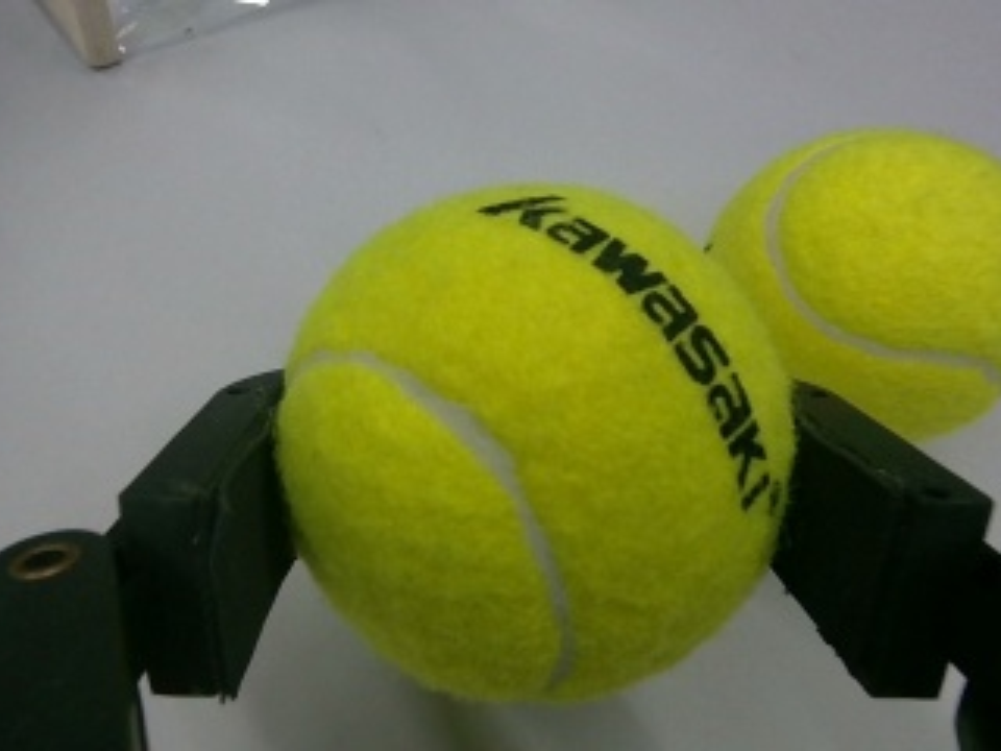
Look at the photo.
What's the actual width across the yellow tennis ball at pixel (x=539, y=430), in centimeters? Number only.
5.9
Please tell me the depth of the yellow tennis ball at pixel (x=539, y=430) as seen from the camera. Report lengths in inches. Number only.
2.6
